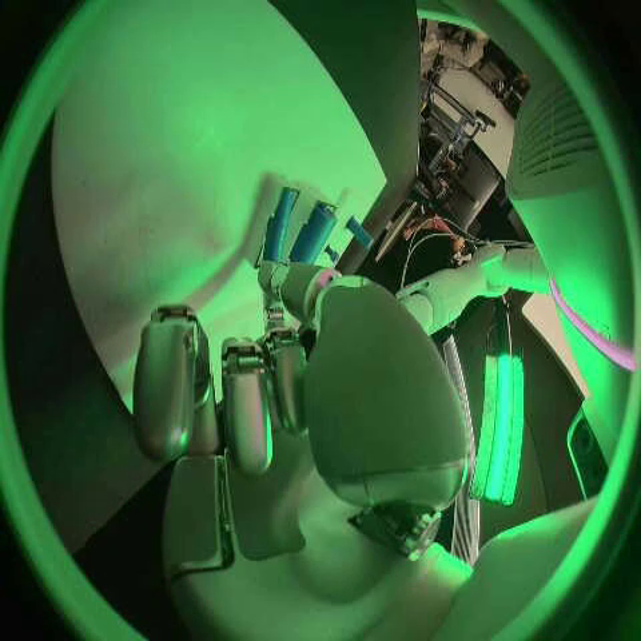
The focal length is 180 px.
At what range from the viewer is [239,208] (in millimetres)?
97

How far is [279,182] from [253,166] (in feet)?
0.07

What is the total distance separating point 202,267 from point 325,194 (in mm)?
127

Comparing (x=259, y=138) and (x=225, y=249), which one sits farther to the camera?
(x=225, y=249)

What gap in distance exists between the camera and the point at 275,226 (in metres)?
0.11

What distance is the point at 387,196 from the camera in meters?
0.38

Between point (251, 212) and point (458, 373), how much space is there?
10.545ft

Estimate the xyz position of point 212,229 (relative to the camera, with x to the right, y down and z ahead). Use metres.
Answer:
(-0.060, -0.043, 0.090)

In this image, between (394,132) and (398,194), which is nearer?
(394,132)

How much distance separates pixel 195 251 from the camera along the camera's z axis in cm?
8.9

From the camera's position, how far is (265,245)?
119mm

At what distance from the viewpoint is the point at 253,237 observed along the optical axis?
0.12 meters

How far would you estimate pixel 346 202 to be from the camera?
214 mm

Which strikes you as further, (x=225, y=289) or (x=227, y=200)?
(x=225, y=289)

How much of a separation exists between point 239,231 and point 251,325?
120 millimetres

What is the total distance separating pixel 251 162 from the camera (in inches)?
3.22

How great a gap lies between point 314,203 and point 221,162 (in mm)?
76

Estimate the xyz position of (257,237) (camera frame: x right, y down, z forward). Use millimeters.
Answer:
(-43, -48, 122)

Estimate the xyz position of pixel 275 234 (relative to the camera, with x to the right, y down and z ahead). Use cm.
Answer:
(-2.7, -4.6, 11.4)

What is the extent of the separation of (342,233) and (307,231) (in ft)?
0.50

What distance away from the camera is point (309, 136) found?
0.323 ft

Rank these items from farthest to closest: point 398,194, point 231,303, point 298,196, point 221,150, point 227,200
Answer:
point 398,194 → point 231,303 → point 298,196 → point 227,200 → point 221,150

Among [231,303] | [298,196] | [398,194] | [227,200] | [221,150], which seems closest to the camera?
[221,150]
